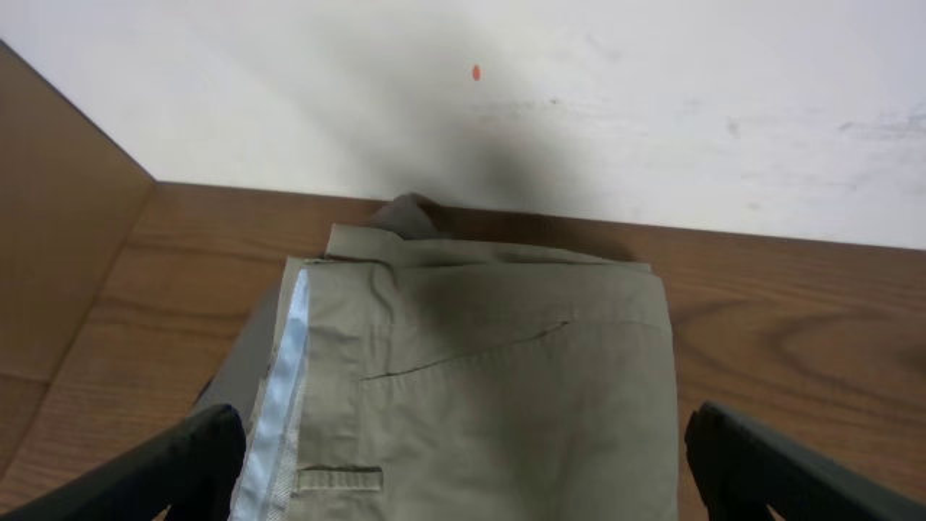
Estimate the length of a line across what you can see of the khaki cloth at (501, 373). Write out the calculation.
True size ~ 24.4 cm
Endpoints: (306, 373), (673, 373)
Size in pixels = 673 - 306 = 367 px
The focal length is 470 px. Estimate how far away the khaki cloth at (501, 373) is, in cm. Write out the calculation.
Distance from the camera = focal length * true size / size in pixels = 470 * 24.4 / 367 = 31.2 cm
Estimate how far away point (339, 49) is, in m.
0.313
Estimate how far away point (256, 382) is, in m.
0.296
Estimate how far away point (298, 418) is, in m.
0.289
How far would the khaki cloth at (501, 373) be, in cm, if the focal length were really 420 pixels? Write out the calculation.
Distance from the camera = focal length * true size / size in pixels = 420 * 24.4 / 367 = 27.9 cm
